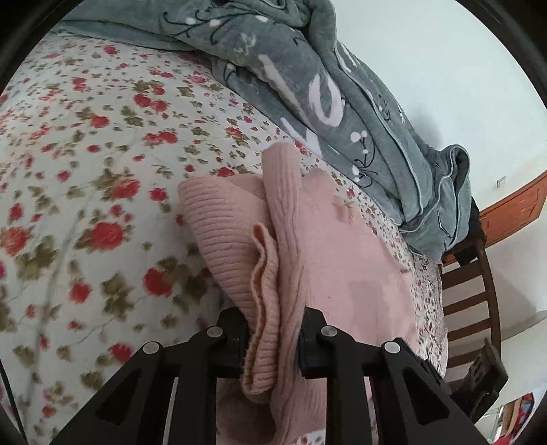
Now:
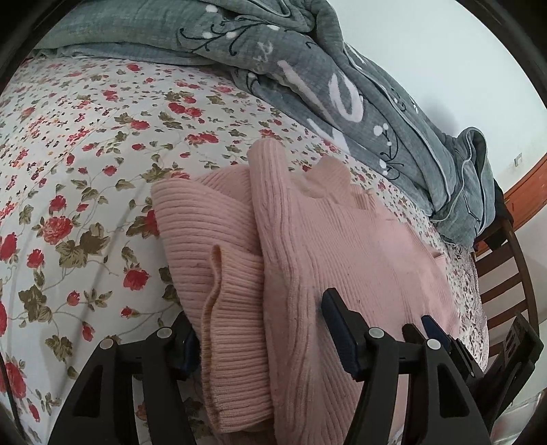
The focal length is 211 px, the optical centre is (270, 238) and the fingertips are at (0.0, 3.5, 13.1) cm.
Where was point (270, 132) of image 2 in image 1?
[237, 130]
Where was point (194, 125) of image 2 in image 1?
[155, 121]
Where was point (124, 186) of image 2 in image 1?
[75, 194]
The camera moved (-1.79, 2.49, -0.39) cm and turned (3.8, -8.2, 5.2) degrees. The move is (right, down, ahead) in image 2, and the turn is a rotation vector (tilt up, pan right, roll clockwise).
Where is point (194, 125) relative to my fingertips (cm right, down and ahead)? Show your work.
Same point in image 1: (155, 121)
Lens distortion: too large to triangulate
Depth by eye ≈ 18.9 cm
Right of the camera ≈ -8.0 cm
Down from the camera ≈ -11.9 cm
From the fingertips = (right, down, depth) - fingertips = (-8.0, -11.9, 18.9) - (0.0, 3.5, 13.1) = (-8.0, -15.4, 5.8) cm
Between the fingers? no
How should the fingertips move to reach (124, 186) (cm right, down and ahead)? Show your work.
Same point in image 1: (75, 194)
Lens distortion: too large to triangulate
Depth by eye ≈ 11.7 cm
Right of the camera ≈ -10.0 cm
Down from the camera ≈ -3.6 cm
From the fingertips = (right, down, depth) - fingertips = (-10.0, -3.6, 11.7) - (0.0, 3.5, 13.1) = (-10.0, -7.1, -1.4) cm
Between the fingers? no
